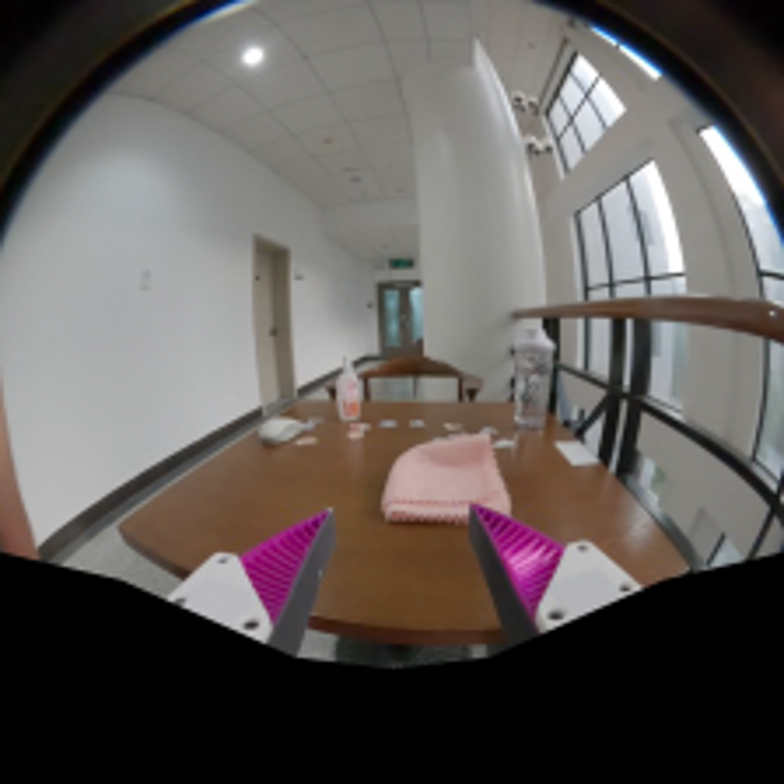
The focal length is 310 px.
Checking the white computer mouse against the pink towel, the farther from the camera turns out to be the white computer mouse.
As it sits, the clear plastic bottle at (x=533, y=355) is 7.3 inches tall.
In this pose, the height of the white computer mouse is 1.3 inches.
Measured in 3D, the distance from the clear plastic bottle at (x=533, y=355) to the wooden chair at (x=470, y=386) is 20.8 inches.
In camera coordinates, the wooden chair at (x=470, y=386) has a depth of 42.0 inches.
